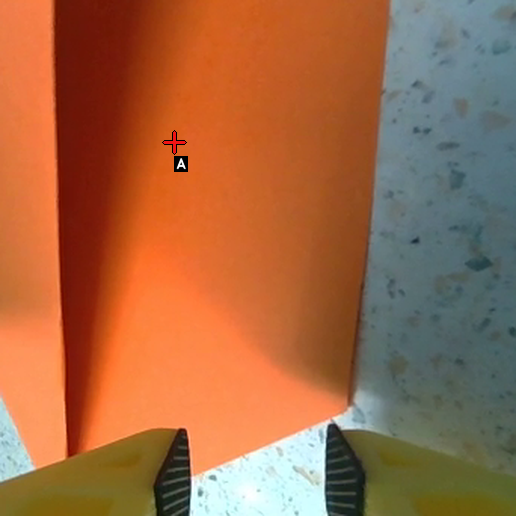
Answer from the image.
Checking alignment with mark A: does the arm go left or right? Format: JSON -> {"value": "left"}
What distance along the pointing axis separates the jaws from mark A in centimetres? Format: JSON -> {"value_cm": 3.7}
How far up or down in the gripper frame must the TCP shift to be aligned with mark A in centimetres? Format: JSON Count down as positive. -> {"down_cm": -4.0}
